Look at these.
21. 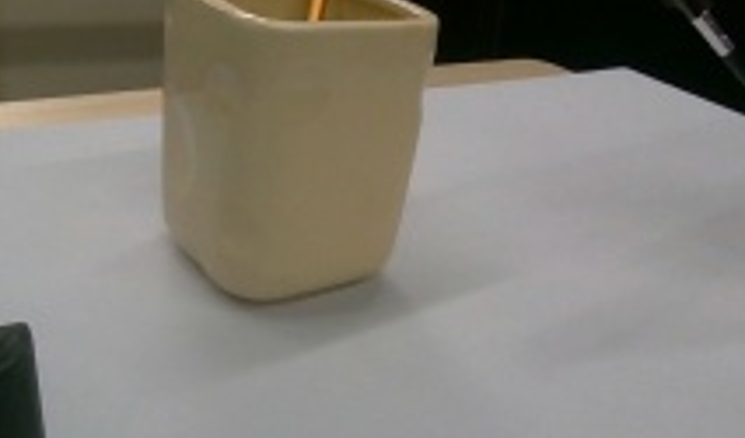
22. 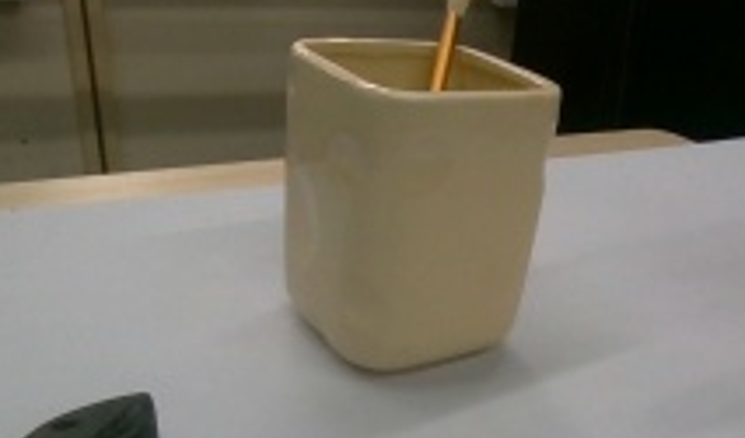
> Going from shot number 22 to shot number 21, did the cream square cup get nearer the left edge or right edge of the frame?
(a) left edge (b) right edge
a
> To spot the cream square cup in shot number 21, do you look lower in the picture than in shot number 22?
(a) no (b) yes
a
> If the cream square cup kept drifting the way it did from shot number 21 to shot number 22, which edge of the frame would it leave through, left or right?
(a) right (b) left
a
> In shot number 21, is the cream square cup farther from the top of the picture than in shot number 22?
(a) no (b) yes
a
